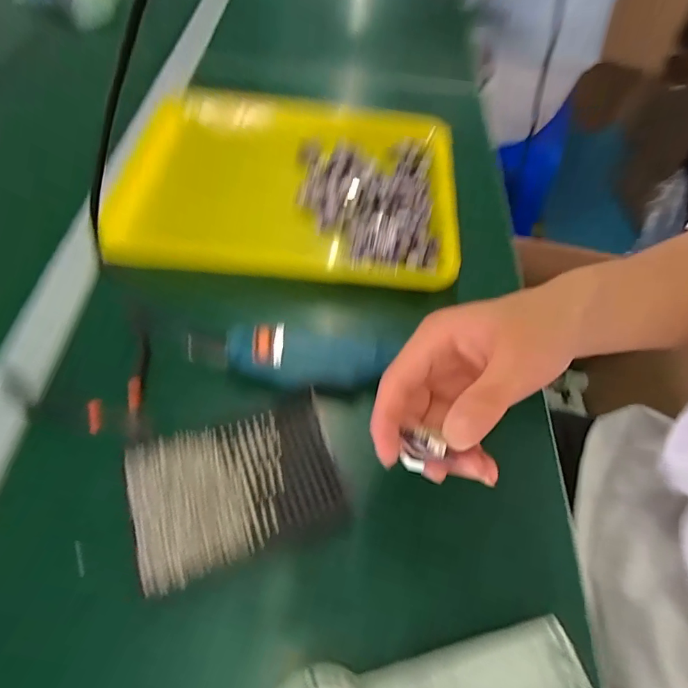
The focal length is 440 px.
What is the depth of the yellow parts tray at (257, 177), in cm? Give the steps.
Opposite edges: (102, 200), (458, 230)
Physical size ≈ 37.1 cm
Size in the image = sqrt((458 - 102)^2 + (230 - 200)^2) = 357 px
Depth = focal length * physical size / size in the image = 440 * 37.1 / 357 = 45.7 cm
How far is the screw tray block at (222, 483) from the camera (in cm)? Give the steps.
Opposite edges: (133, 534), (336, 467)
Physical size ≈ 14.3 cm
Size in the image = sqrt((336 - 133)^2 + (534 - 467)^2) = 214 px
Depth = focal length * physical size / size in the image = 440 * 14.3 / 214 = 29.4 cm
